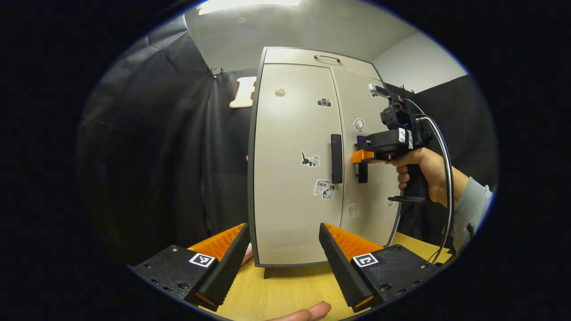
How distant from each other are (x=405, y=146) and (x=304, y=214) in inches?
12.39

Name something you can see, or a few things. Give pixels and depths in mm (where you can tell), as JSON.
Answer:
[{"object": "beige shoe cabinet", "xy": [289, 214], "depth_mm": 368}, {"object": "cable", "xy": [449, 178]}, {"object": "light wooden table", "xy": [285, 290]}]

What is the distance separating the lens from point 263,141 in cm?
37.1

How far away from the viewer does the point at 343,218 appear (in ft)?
1.240

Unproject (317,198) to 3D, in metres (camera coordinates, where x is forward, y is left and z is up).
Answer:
(0.374, -0.088, -0.112)

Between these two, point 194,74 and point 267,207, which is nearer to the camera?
point 267,207

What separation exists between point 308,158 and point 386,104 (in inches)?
16.71

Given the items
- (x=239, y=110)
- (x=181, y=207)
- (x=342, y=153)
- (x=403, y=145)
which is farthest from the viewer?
(x=239, y=110)

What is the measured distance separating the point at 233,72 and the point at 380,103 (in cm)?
102.4

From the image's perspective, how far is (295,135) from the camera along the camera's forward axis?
37.8 cm

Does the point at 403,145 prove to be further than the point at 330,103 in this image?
No

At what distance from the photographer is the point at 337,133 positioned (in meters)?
0.389

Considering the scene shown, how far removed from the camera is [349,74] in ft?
1.386

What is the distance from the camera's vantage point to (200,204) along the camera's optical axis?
2.344 ft

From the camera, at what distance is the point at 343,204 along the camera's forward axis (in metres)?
0.379

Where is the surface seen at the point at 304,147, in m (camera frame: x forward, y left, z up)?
(0.377, -0.053, 0.047)

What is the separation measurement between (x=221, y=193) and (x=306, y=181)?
0.621 m

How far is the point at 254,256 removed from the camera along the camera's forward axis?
358 mm
